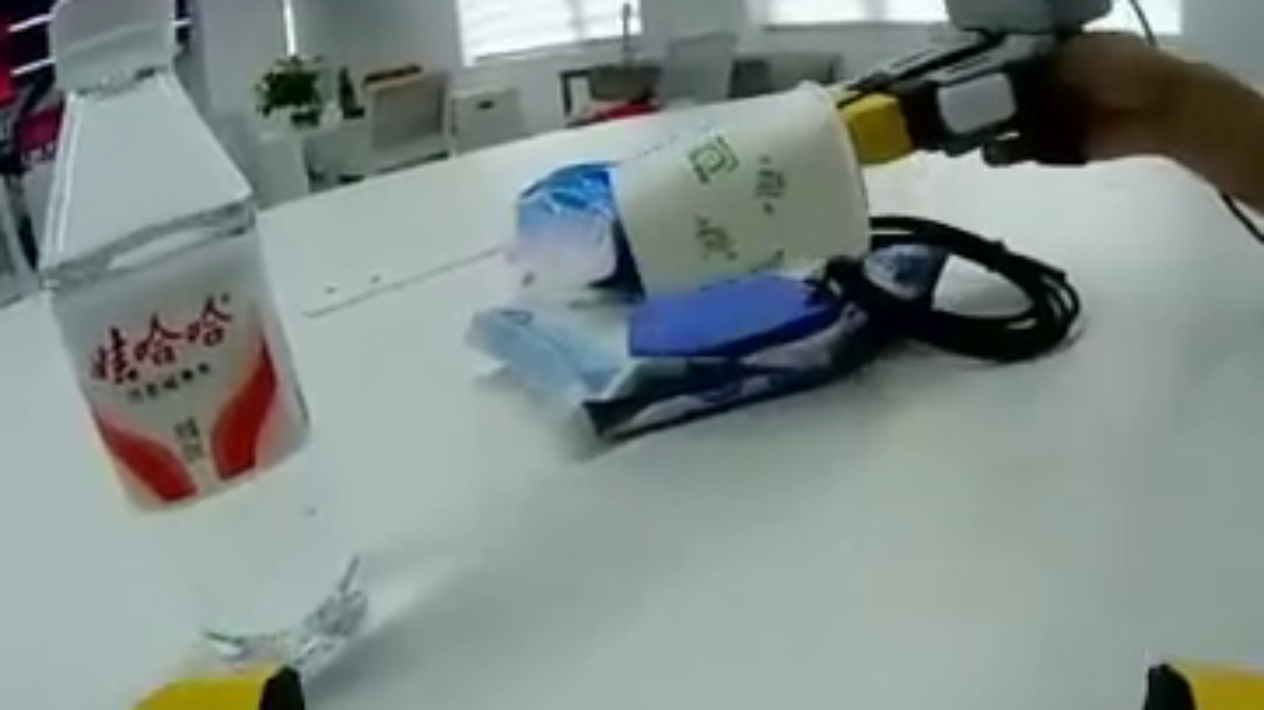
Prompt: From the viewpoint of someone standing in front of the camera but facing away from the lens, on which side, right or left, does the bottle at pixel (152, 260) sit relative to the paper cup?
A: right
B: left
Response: B

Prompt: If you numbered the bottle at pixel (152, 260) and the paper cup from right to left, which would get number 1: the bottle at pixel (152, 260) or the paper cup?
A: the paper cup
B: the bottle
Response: A

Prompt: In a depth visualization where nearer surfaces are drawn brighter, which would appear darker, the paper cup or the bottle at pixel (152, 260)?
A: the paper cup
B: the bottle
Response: A

